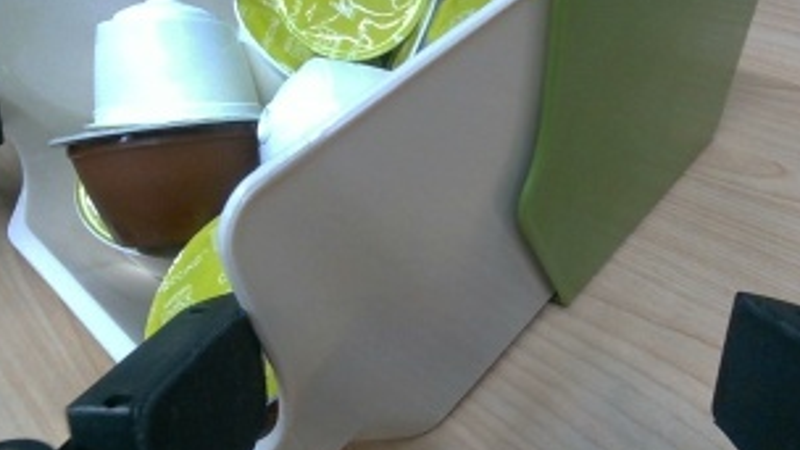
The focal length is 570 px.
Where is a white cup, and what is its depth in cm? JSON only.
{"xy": [172, 75], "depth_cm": 16.6}
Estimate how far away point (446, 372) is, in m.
0.16
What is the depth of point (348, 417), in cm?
12.1
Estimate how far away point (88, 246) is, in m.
0.20
